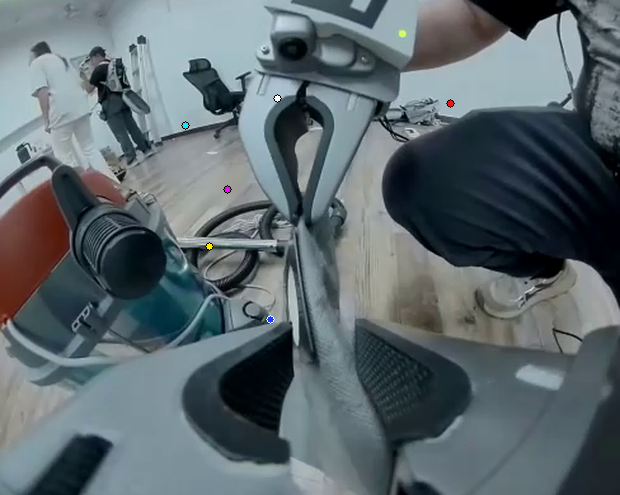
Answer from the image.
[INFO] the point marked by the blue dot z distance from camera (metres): 0.454
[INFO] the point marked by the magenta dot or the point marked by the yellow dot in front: point marked by the yellow dot
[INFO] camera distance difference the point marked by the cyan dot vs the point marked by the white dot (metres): 2.503
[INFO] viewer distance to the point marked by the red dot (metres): 1.518
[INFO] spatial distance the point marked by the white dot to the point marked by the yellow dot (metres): 0.555
